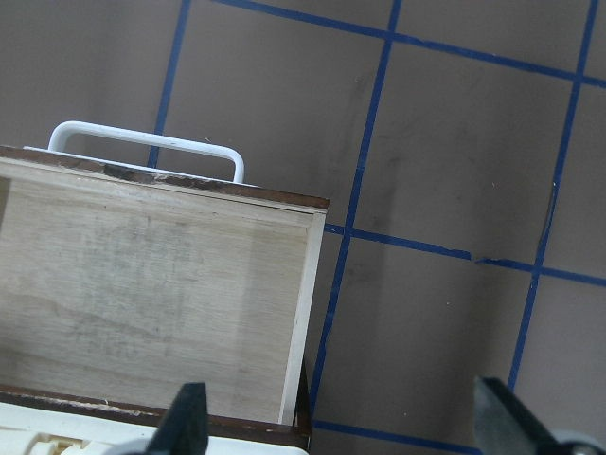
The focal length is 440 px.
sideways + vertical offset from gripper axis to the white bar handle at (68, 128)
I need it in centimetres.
The sideways and vertical offset from the gripper's axis to the white bar handle at (68, 128) is 21.7 cm to the left and 12.3 cm up.
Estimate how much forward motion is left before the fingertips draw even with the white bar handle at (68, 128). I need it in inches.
The approach-axis offset between the TCP and the white bar handle at (68, 128) is 9.0 in.
